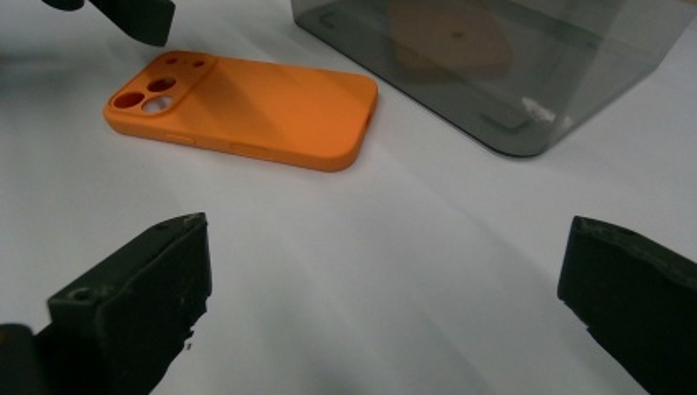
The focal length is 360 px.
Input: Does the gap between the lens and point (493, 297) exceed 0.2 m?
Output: no
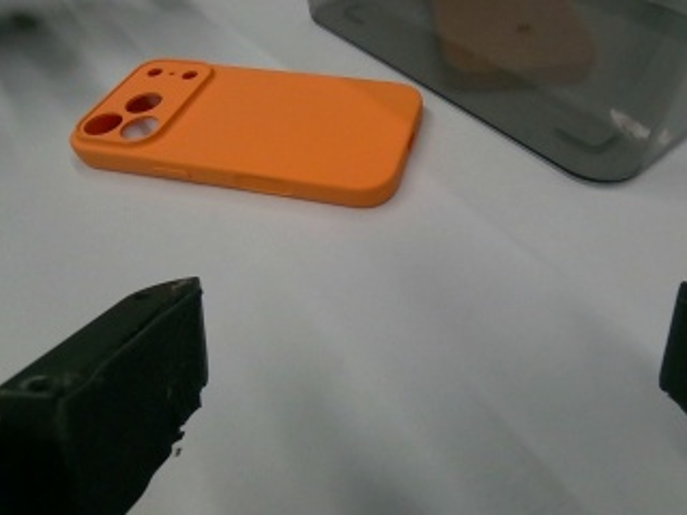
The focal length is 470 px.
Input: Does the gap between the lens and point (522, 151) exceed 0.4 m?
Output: no
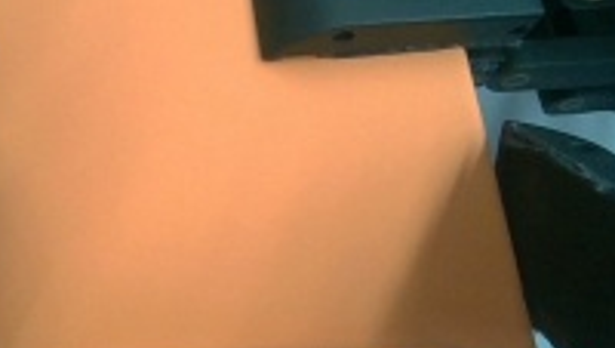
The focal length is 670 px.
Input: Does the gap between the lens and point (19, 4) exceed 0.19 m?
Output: no
